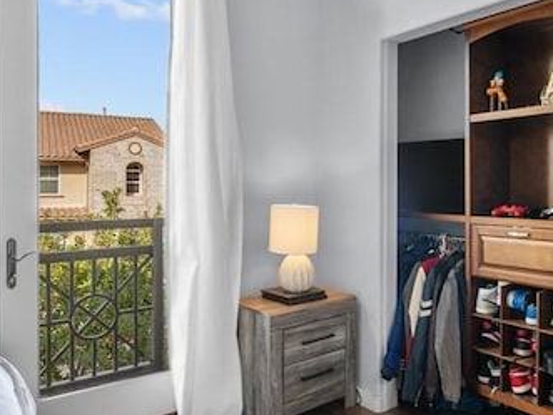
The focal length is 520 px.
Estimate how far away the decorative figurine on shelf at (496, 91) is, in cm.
280.8
